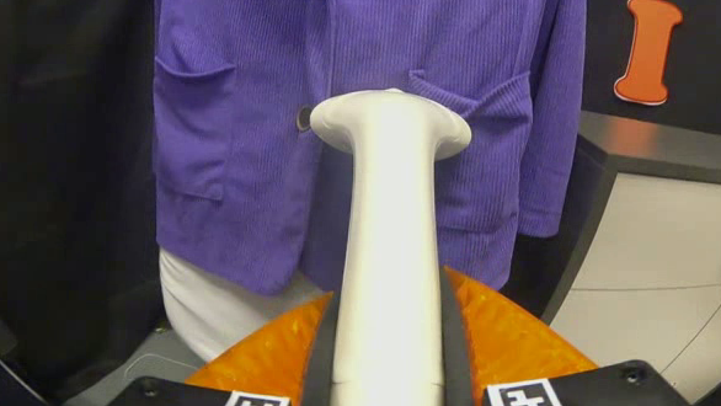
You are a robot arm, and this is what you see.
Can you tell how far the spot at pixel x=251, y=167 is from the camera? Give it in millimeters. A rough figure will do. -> 365
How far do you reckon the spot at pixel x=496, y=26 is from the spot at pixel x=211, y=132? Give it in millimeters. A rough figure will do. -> 288
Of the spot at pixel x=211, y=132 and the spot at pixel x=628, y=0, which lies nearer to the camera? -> spot at pixel x=211, y=132
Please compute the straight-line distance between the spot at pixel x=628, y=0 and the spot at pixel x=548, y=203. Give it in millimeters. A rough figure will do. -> 847
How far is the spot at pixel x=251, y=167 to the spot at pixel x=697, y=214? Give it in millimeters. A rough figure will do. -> 476
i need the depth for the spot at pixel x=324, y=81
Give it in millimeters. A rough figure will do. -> 306
